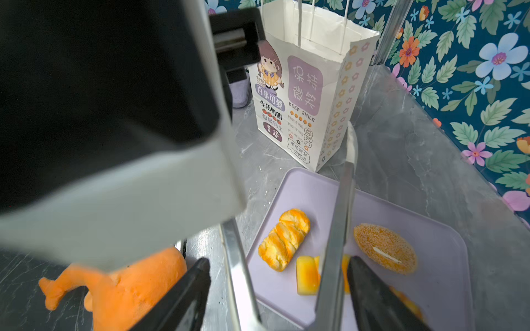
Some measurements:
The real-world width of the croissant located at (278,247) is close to 55 mm.
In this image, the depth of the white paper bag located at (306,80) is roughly 305 mm.
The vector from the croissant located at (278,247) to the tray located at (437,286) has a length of 289 mm.
